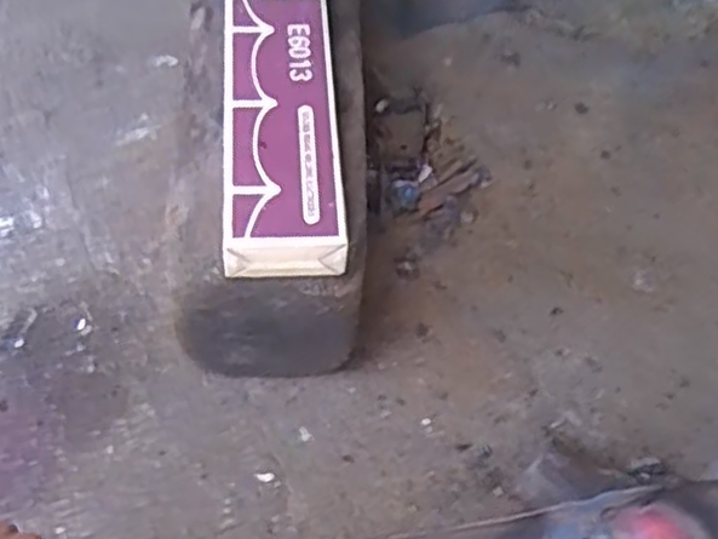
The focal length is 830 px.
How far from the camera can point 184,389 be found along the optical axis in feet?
2.242

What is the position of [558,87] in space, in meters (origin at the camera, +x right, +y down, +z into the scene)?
(0.213, -0.194, 0.904)

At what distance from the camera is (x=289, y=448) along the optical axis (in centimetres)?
65.9

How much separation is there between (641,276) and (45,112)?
60.3 cm

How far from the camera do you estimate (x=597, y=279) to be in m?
0.773

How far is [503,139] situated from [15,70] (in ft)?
1.662

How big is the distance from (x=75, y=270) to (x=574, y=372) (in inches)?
17.53

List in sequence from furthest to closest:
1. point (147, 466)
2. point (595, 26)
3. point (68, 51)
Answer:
1. point (595, 26)
2. point (68, 51)
3. point (147, 466)

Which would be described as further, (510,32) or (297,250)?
(510,32)

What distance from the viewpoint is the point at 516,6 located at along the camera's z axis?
0.976 m

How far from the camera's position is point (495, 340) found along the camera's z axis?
0.733 meters

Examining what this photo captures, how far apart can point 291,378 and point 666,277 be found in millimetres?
361

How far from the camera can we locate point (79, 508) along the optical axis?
630 millimetres

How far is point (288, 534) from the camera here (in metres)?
0.622

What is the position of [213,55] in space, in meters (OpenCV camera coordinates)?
(-0.118, -0.173, 0.670)

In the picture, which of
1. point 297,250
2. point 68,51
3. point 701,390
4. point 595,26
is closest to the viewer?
point 297,250

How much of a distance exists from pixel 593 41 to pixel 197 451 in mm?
629

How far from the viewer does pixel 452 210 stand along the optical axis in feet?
2.602

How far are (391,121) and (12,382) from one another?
0.435m

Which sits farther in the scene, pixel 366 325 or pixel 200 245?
pixel 366 325

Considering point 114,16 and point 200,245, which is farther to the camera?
point 114,16

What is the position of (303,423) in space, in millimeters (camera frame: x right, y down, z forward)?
(-46, 125, 672)

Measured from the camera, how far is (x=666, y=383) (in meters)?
0.718
